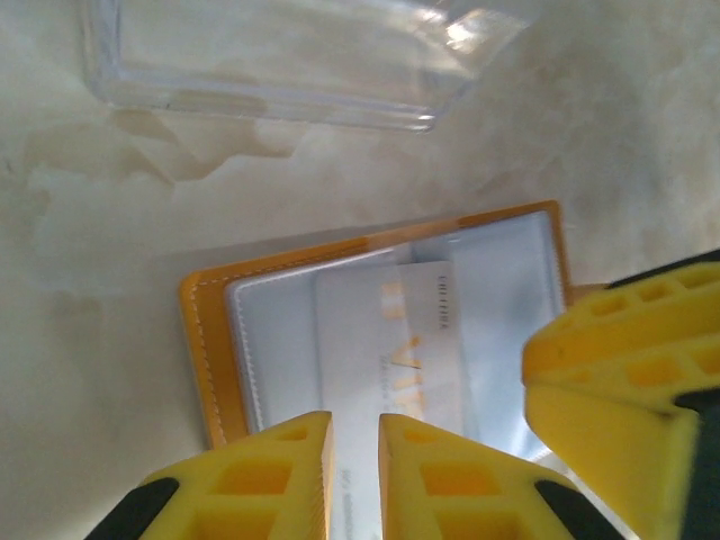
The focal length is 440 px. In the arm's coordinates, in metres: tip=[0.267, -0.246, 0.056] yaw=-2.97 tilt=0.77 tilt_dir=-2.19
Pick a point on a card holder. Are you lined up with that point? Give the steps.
Card holder: pixel (208, 338)
Where the gripper would land if it went straight down: (286, 403)
Offset right in the picture ≈ -0.021 m
Offset up in the picture ≈ 0.019 m
Picture right, in the arm's axes = (cos(yaw), sin(yaw)) = (cos(-2.97), sin(-2.97)) = (-0.985, -0.171)
Picture up, in the arm's axes = (-sin(yaw), cos(yaw)) = (0.171, -0.985)
Move = offset right · picture right + offset up · picture up = -0.021 · (-0.985, -0.171) + 0.019 · (0.171, -0.985) = (0.024, -0.015) m
Goal = tip + move = (0.267, -0.246) + (0.024, -0.015) = (0.291, -0.261) m
Distance to move = √(0.024² + (-0.015)²) = 0.028 m
Lined up (within 0.02 m)? 0.028 ≥ 0.02, so no
